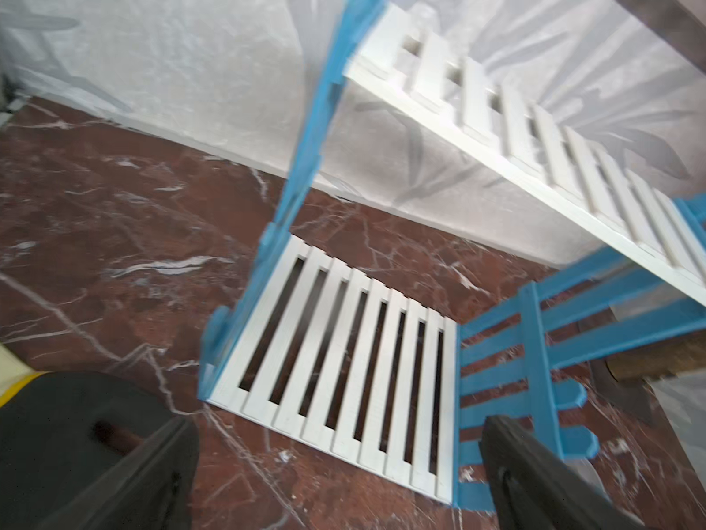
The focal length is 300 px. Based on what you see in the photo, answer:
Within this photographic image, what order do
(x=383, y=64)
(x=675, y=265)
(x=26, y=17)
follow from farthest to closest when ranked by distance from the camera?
1. (x=26, y=17)
2. (x=675, y=265)
3. (x=383, y=64)

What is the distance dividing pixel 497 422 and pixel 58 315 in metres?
0.360

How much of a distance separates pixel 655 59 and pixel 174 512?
24.85 inches

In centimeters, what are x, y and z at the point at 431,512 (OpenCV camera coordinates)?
(8.4, 24.8, 32.4)

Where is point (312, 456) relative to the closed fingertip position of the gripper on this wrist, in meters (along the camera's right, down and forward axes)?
(-0.037, 0.131, 0.205)

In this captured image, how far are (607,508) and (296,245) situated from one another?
36.6 centimetres

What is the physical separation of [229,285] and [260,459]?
175 mm

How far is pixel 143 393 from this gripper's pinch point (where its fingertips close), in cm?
22.6

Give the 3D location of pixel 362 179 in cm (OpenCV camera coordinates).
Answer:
(1.6, -14.2, 52.9)

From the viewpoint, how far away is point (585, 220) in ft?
0.530

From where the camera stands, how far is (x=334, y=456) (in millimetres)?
300

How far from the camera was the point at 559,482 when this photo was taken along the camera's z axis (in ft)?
0.220

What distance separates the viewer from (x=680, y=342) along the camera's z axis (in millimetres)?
505

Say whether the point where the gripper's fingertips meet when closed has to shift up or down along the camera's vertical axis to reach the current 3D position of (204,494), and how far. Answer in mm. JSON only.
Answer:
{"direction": "down", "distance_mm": 134}

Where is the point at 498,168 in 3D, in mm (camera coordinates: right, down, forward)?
(74, -46, 156)

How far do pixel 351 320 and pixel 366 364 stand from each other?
0.174 ft

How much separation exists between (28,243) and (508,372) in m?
0.514

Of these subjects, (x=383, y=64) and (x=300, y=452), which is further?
(x=300, y=452)

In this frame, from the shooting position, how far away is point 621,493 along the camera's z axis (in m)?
0.454

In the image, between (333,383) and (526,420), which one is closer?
(333,383)

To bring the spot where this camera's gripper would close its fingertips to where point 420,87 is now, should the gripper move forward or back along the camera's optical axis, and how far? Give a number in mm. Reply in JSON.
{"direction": "forward", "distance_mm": 55}

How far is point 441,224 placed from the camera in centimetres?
62.6

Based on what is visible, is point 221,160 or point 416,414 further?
point 221,160

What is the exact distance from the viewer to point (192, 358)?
29.4 centimetres

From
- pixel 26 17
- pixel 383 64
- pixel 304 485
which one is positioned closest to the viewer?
pixel 383 64

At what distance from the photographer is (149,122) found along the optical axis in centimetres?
42.0

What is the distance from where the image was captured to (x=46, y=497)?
19.1 cm
